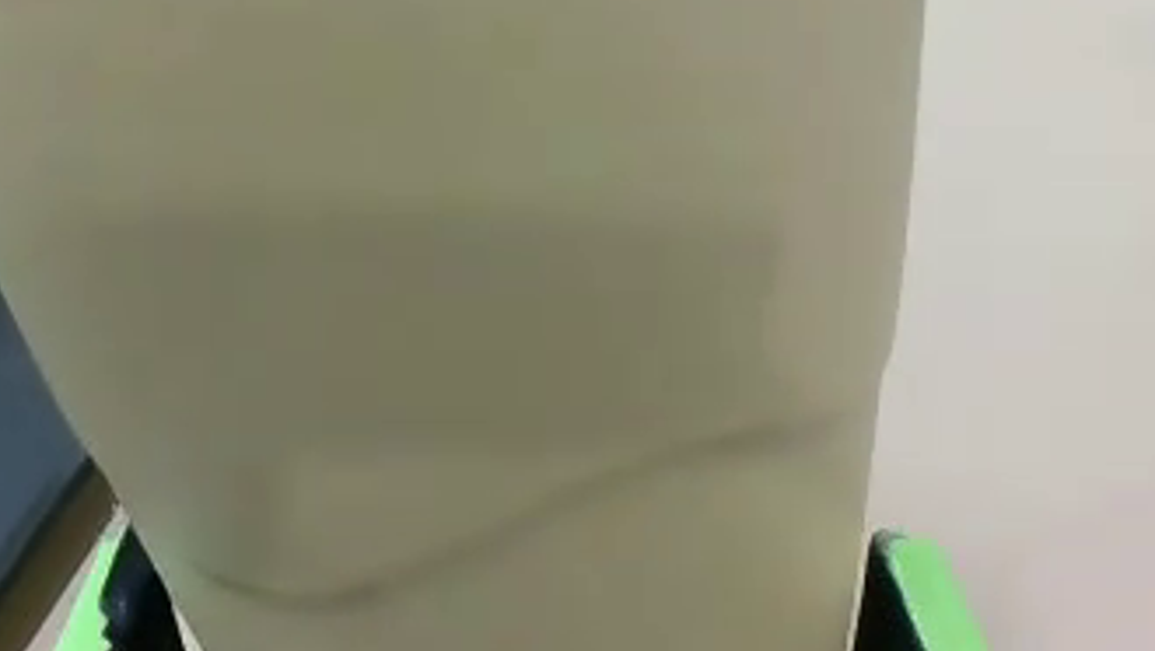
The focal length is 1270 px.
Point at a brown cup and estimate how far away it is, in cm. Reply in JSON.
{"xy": [414, 68], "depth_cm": 6.2}
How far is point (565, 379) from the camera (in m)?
0.074
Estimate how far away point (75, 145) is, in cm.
6.7
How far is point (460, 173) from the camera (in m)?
0.065
